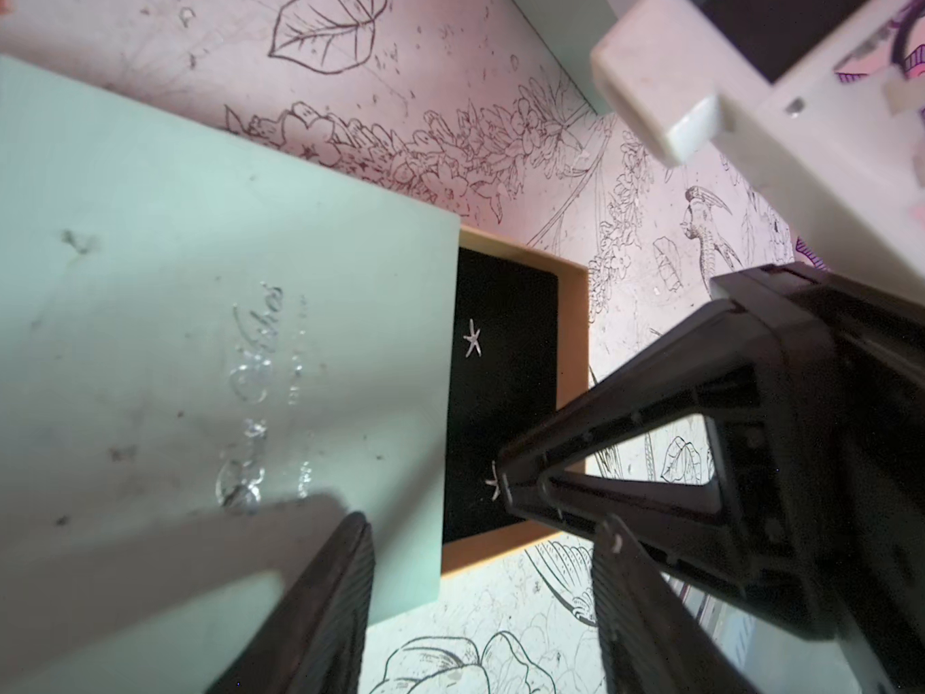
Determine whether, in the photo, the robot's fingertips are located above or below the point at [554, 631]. above
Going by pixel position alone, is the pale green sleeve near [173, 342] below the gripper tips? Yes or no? no
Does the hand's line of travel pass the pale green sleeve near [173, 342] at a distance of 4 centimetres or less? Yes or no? no
